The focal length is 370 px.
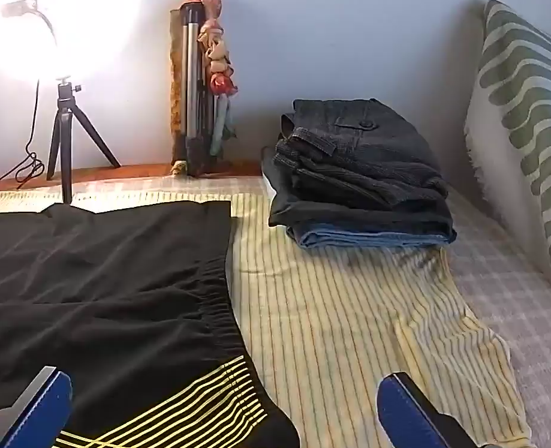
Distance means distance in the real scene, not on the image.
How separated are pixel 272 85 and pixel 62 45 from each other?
0.43 metres

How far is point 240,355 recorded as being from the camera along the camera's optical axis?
0.30m

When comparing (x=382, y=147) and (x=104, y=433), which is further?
(x=382, y=147)

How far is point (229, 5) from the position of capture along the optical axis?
62.8 cm

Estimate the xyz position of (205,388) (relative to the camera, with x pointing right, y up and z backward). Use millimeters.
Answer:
(-54, -131, -270)

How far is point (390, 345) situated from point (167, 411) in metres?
0.25

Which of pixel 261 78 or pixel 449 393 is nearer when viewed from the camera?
pixel 449 393

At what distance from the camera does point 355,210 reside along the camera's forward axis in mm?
486

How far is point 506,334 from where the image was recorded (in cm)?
41.7

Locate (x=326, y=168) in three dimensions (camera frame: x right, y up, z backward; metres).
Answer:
(0.071, 0.078, -0.503)

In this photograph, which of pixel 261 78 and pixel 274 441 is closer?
pixel 274 441

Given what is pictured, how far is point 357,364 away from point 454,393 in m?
0.11

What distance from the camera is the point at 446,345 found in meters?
0.38

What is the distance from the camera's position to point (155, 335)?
296 millimetres

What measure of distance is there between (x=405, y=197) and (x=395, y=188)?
0.063 ft

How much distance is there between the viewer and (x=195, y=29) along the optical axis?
0.58 meters

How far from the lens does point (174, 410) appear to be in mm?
248

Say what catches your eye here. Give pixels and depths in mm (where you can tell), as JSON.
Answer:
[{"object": "striped sheet", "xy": [328, 321], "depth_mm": 401}, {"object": "waistband", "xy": [220, 291]}]
